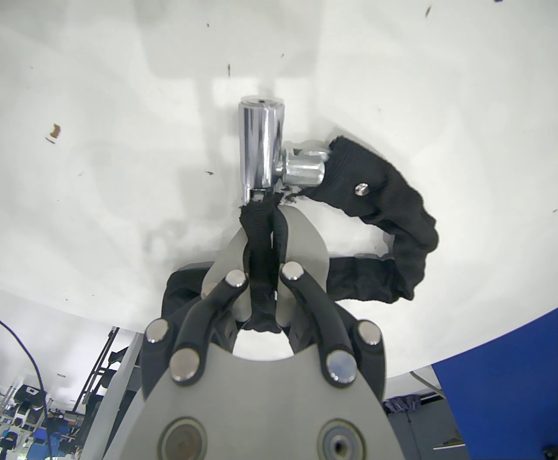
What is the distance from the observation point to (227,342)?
7.9 centimetres

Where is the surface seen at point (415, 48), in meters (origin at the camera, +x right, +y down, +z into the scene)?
(0.057, -0.070, 0.078)

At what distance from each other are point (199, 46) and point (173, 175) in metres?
0.060

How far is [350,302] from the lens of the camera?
196 mm

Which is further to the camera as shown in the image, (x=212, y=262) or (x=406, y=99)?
(x=212, y=262)

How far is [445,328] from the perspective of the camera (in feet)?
0.789

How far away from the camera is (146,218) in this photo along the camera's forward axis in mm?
129

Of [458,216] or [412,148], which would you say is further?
[458,216]

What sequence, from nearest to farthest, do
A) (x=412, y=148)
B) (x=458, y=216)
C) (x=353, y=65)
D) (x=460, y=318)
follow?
(x=353, y=65)
(x=412, y=148)
(x=458, y=216)
(x=460, y=318)

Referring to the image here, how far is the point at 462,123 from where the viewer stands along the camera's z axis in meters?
0.095

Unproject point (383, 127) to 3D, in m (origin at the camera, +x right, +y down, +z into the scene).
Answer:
(0.052, -0.045, 0.097)

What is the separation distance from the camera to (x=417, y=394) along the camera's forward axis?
2172 mm

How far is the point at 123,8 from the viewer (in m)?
0.068

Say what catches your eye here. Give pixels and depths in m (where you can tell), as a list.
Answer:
- chrome cylinder [260,148]: 0.086 m
- black fabric-sleeved cable [392,210]

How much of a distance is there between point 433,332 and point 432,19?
0.309m

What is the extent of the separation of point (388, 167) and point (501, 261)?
0.164 meters

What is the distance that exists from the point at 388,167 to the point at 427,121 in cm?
2.9

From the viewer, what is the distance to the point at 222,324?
0.077m
